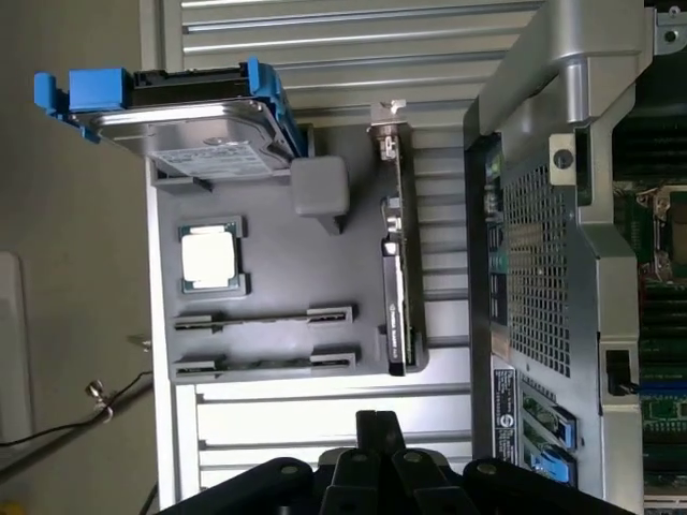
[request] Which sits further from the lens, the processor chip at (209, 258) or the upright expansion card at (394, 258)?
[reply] the processor chip
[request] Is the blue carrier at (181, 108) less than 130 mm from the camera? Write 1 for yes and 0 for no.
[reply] 0
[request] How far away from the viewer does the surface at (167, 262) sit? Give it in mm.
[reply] ~355 mm
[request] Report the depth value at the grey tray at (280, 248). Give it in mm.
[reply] ~352 mm
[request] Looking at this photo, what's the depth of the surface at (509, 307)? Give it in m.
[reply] ~0.290 m
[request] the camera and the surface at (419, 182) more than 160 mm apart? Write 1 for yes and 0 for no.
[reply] 1
